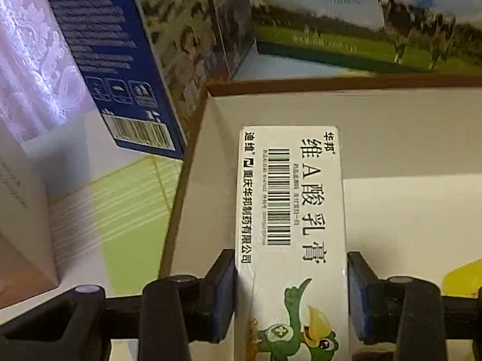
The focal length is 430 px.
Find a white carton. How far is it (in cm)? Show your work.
Location: (293, 318)
Edges: (235, 253), (345, 251)
Span in the image = √((345 − 235)² + (253 − 251)²) = 110 px
Real span ≈ 3.6 cm
Distance from the camera = focal length × real span ÷ span in the image = 430 × 3.6 ÷ 110 = 14.1 cm
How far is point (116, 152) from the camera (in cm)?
42.6
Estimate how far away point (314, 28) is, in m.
0.45
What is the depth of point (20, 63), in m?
1.12
